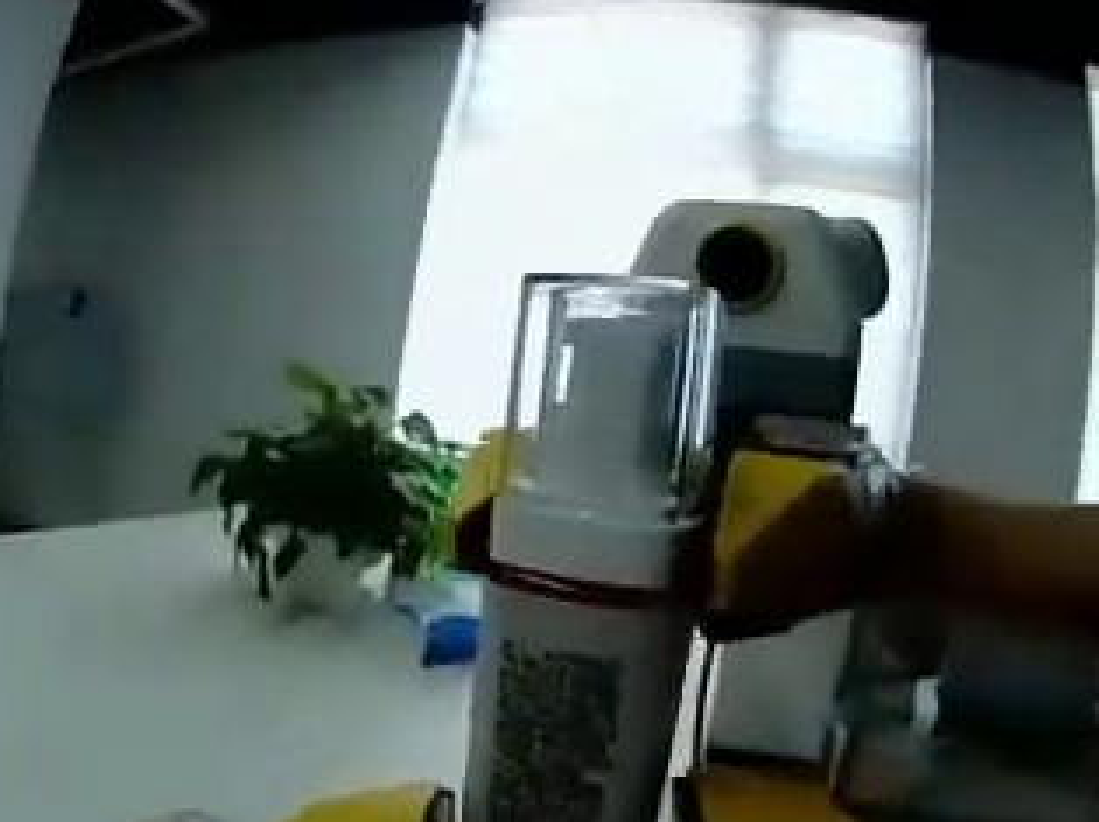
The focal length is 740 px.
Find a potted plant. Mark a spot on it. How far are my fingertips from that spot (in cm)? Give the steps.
Where the fingertips would meet: pixel (546, 727), depth ≈ 12.4 cm
Potted plant: pixel (330, 494), depth ≈ 100.8 cm
Ahead = object depth - fingertip depth = 100.8 - 12.4 = 88.4 cm
Right of the fingertips ≈ -32.1 cm
Down from the fingertips ≈ 2.5 cm
Total distance = √(ahead² + right² + down²) = √(88.4² + (-32.1)² + 2.5²) = 94.1 cm
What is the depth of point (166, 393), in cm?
286.8
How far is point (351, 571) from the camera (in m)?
1.054
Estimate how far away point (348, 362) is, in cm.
268.7
